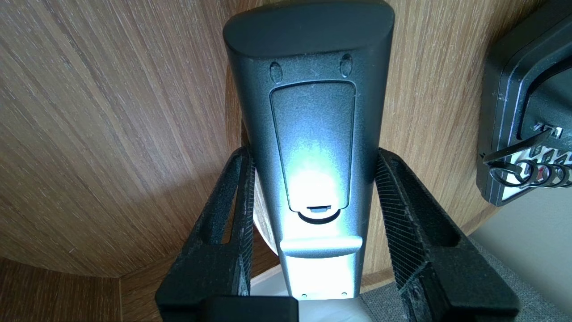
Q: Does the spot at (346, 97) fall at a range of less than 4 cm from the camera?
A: no
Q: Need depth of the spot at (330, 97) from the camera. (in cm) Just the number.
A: 8.2
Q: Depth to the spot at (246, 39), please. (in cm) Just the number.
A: 7.6
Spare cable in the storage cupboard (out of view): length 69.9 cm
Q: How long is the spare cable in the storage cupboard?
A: 69.9 cm
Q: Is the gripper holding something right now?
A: Yes, there's an object held between its two fingers.
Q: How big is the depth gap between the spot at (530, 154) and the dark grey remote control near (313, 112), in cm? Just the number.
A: 9.0
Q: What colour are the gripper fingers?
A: The gripper fingers are black.
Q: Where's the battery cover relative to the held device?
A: on the back of the device
